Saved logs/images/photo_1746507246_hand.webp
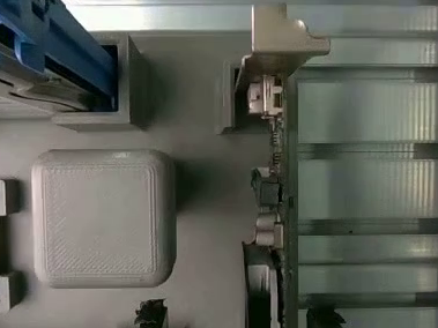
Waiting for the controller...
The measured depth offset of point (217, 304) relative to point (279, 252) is 0.075 metres.
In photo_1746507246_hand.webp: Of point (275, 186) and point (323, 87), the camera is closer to point (275, 186).
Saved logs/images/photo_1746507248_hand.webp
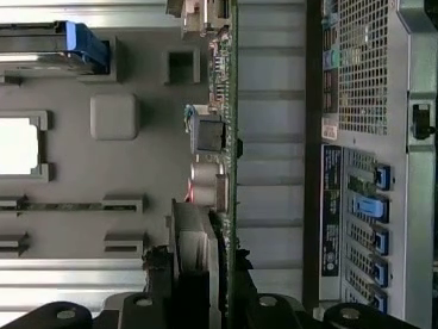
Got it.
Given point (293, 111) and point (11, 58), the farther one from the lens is point (293, 111).
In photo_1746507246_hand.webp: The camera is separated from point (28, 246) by 0.229 metres.
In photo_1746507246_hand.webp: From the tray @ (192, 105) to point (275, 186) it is 0.089 metres.
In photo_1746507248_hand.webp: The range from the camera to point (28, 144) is 0.399 metres.
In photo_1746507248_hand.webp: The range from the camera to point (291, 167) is 0.444 metres.
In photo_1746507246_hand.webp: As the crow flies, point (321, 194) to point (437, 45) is 0.096 metres.
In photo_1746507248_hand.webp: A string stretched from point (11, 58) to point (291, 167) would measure 0.269 metres.
